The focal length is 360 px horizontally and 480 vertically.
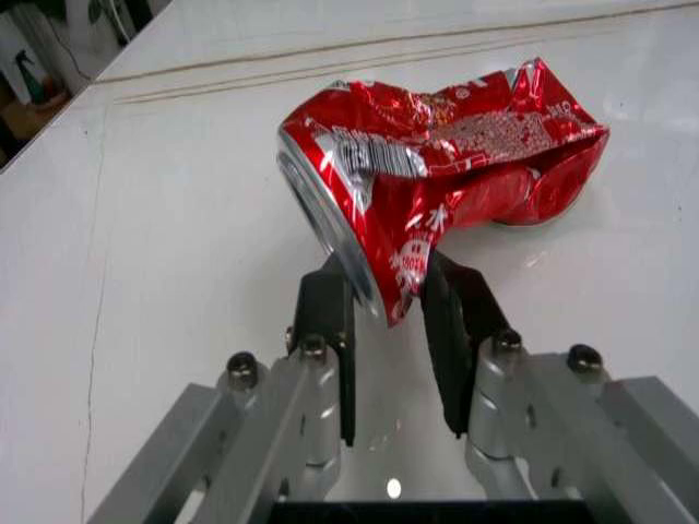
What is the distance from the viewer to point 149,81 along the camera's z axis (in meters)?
0.261

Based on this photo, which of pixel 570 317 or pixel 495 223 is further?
pixel 495 223

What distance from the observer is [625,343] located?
0.116 meters

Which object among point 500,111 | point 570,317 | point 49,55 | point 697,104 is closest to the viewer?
point 570,317

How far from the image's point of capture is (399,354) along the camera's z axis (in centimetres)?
12.3

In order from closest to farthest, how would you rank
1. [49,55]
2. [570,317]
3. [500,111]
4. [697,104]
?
[570,317] < [500,111] < [697,104] < [49,55]

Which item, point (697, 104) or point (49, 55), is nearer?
point (697, 104)

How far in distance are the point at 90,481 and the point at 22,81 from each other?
8.948 ft

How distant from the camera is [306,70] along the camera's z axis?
0.242 metres

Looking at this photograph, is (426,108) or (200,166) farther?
(200,166)

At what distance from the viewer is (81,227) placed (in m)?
0.178

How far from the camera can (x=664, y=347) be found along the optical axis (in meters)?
0.113

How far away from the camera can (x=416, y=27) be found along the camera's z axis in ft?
0.851

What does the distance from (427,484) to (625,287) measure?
9.1 centimetres

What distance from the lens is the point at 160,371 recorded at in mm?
130

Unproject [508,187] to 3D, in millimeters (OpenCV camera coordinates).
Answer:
(60, -21, 131)

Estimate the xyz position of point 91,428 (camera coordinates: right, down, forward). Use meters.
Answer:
(-0.088, 0.043, 0.121)

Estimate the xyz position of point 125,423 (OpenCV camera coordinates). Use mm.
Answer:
(-76, 41, 121)

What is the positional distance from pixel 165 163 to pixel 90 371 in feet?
0.329

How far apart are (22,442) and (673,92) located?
0.313m

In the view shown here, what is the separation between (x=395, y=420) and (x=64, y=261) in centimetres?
16.4

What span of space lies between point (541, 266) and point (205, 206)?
0.501 feet

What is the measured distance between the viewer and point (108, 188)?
0.194 metres
